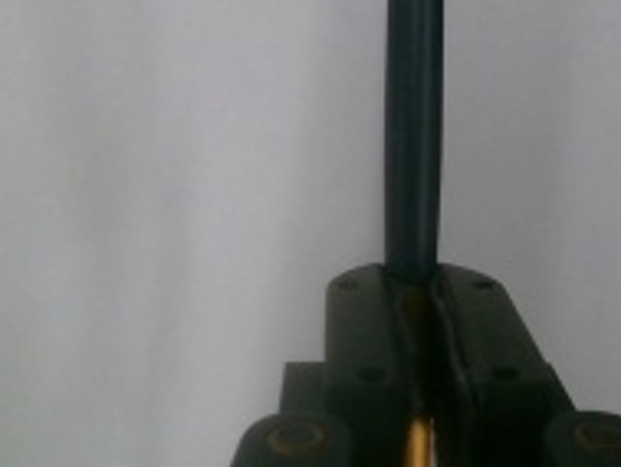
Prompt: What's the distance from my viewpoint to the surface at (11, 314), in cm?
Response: 15.9 cm

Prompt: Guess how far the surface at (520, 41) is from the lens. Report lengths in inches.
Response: 7.1 in

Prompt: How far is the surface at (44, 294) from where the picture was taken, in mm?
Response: 160 mm

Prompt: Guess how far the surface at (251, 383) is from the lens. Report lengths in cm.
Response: 16.6 cm

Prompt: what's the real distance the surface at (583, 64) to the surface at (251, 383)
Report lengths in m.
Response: 0.117 m

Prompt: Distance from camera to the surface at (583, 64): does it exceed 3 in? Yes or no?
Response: yes

